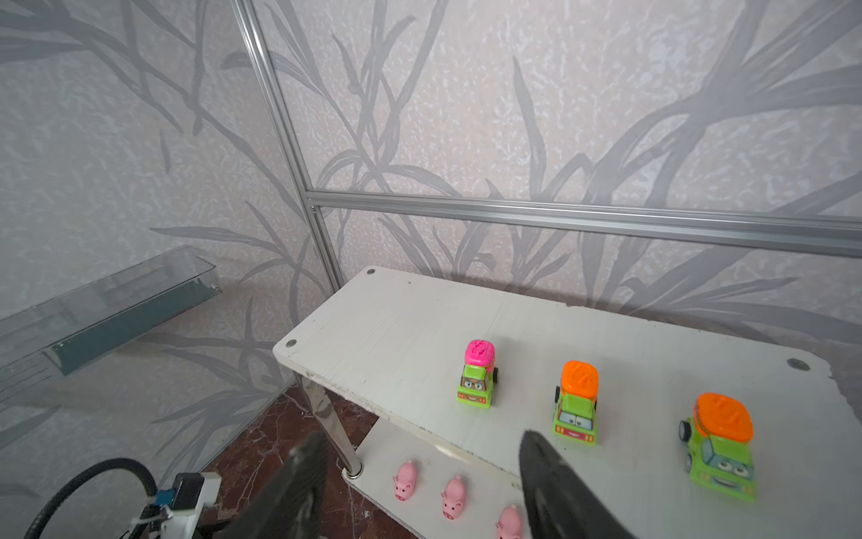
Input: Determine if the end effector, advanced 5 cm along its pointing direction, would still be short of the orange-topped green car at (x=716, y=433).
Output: Yes
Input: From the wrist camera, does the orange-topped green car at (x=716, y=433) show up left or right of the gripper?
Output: The orange-topped green car at (x=716, y=433)? right.
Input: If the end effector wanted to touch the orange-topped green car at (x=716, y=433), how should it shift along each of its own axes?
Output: The gripper should go 18.7 cm right, 8.2 cm down and 6.3 cm forward.
